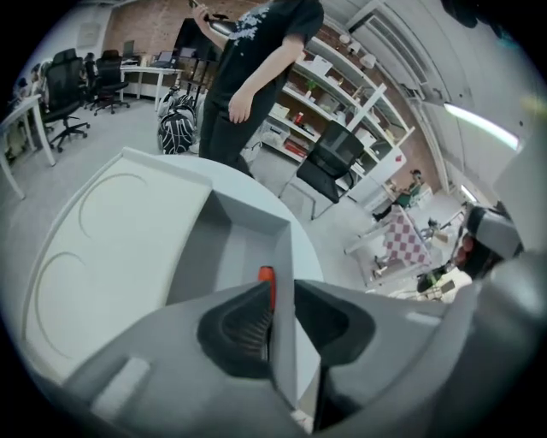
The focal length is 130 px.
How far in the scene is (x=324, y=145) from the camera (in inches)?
50.05

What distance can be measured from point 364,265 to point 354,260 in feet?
0.745

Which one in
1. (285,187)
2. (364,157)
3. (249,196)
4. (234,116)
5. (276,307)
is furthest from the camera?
(364,157)

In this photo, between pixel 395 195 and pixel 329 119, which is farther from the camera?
pixel 395 195

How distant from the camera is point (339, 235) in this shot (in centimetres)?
164.7

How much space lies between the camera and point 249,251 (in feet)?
0.658

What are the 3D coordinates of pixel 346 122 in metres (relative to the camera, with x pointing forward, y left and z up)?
(1.765, -1.133, 1.612)

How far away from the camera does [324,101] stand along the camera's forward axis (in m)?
1.484

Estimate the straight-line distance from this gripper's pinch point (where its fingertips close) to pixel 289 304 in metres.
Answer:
0.055

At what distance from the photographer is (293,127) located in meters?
1.769

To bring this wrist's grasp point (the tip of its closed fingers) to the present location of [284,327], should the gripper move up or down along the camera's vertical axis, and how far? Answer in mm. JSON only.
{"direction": "down", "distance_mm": 72}

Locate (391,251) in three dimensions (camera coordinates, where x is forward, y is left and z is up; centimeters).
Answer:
(104.1, -111.8, -35.1)

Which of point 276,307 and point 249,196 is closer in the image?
point 276,307

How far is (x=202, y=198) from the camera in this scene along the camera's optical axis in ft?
0.453

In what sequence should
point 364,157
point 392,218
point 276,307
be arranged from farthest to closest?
point 364,157 > point 392,218 > point 276,307

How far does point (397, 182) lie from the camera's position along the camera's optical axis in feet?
9.531

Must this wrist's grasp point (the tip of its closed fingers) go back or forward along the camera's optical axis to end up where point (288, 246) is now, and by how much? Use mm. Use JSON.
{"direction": "forward", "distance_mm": 73}

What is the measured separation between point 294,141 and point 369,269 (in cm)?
261.0

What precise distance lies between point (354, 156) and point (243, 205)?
1.522 metres

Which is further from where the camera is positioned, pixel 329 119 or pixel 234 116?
pixel 329 119

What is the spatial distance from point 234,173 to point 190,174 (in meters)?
0.166

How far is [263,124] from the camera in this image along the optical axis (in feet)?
5.440

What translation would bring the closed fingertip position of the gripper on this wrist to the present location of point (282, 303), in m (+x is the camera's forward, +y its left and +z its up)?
(0.034, 0.005, -0.054)

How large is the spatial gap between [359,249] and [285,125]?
90.66 inches

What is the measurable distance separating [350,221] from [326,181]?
1.160 meters

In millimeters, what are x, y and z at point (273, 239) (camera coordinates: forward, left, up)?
(230, 11, -41)

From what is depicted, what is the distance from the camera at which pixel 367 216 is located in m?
2.660
